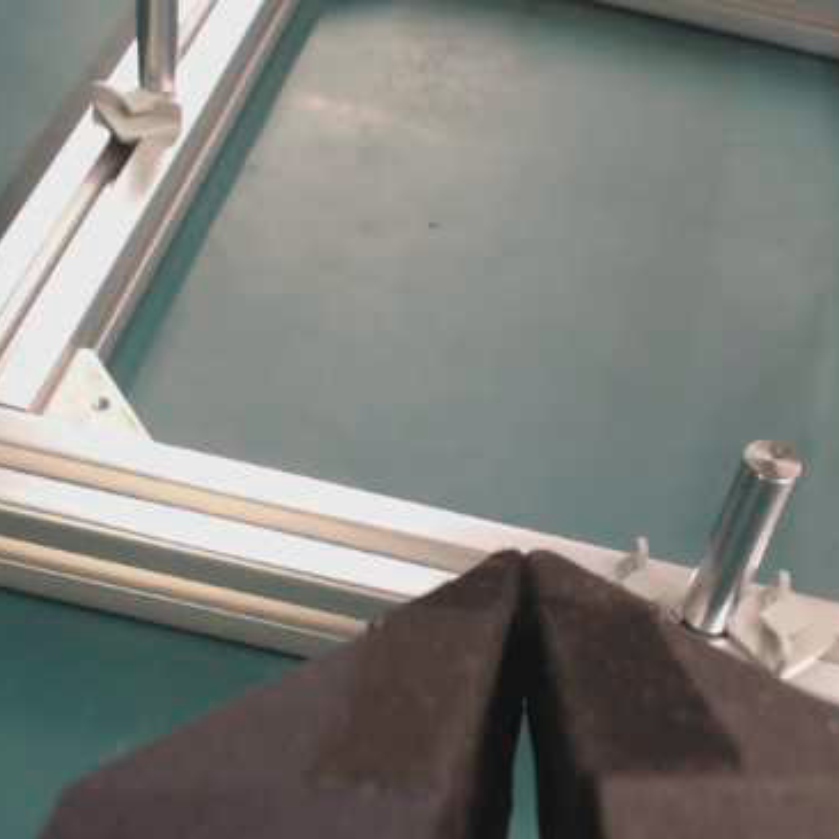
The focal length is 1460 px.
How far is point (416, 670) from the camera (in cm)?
10.5
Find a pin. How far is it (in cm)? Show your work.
Pixel: (743, 535)
Edge pixels: (714, 528), (767, 550)
Apparent size = √((767 - 714)² + (550 - 528)²) = 57 px
Actual size ≈ 1.2 cm
Distance = focal length × actual size / apparent size = 1460 × 1.2 / 57 = 30.7 cm
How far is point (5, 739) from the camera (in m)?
0.319
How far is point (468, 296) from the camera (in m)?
0.442
